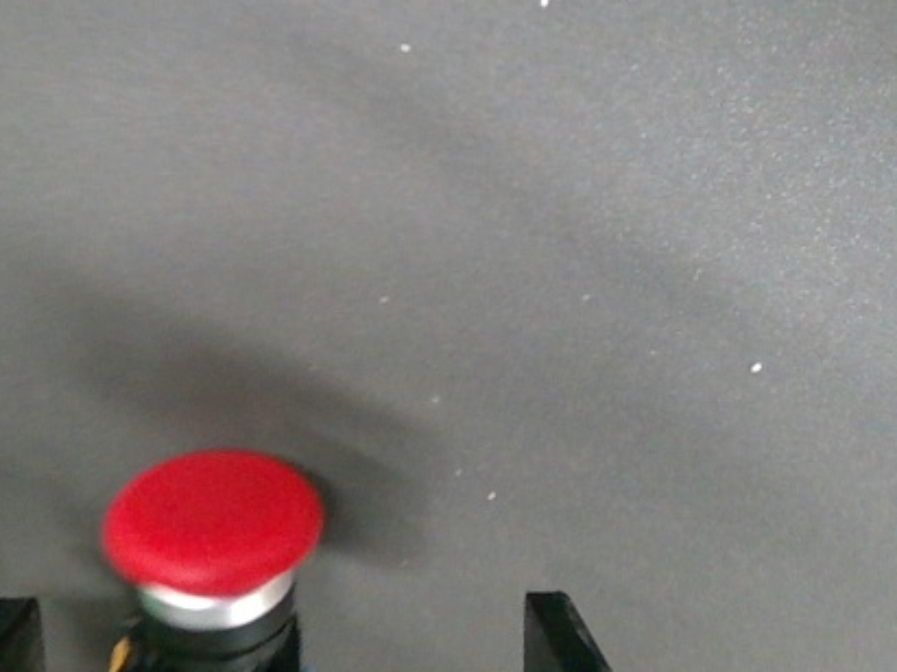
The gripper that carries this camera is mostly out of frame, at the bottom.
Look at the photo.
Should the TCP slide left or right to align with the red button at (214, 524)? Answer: left
